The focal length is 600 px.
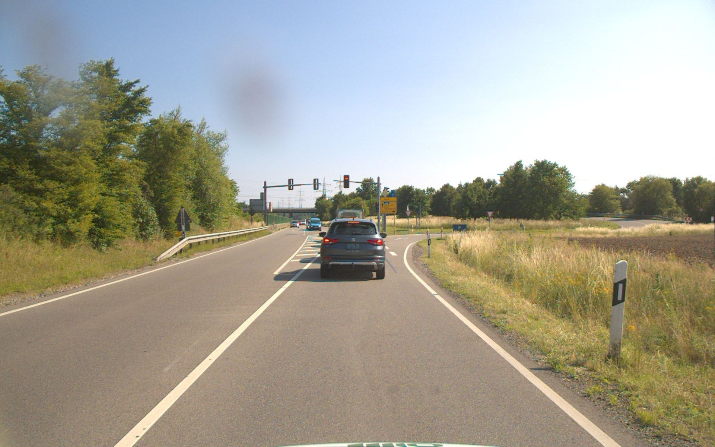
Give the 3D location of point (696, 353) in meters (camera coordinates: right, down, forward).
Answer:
(4.44, 1.69, 8.02)

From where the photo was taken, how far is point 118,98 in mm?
24963

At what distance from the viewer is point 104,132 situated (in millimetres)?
22695

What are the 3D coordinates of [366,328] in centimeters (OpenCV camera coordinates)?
(5, 149, 866)

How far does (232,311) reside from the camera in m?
10.2

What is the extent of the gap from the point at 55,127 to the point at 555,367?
19905mm

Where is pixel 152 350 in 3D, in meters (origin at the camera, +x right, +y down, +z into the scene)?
(-2.48, 1.47, 7.08)

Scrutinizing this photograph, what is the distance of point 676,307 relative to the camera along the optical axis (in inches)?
380

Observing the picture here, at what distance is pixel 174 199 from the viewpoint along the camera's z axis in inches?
1331

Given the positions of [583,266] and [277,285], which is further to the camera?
[583,266]

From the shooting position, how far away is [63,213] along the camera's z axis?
20.9 m

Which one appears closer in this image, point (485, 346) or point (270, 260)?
point (485, 346)

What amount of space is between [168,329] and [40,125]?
1513cm

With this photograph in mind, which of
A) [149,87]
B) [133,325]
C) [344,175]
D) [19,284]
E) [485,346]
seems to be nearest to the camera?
[485,346]

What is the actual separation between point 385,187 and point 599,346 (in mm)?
71327

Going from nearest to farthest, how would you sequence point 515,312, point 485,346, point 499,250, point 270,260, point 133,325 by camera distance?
point 485,346 → point 133,325 → point 515,312 → point 499,250 → point 270,260

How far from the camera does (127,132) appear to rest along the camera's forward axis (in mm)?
25659

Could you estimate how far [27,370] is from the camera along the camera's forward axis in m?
6.07

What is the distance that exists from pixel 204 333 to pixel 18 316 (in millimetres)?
3562

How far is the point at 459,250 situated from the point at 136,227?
15636 millimetres

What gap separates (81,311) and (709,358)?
9.38m

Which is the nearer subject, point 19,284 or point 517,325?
point 517,325

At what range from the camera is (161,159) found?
110 ft
